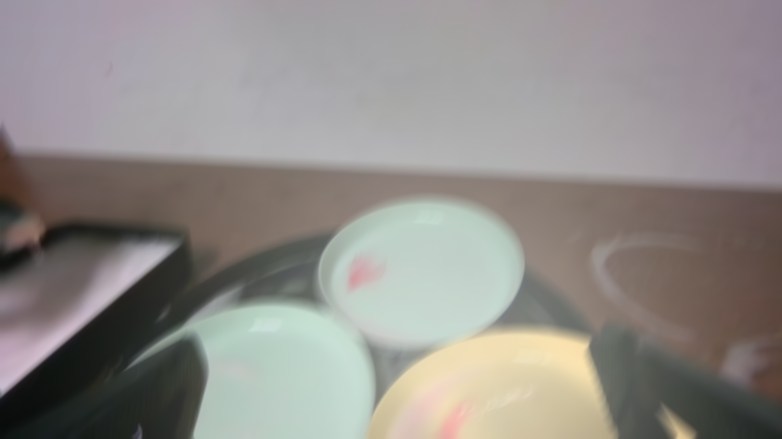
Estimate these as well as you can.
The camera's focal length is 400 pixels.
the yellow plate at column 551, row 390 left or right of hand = right
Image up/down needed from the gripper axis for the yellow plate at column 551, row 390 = down
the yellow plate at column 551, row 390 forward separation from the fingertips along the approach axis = 11.7 cm
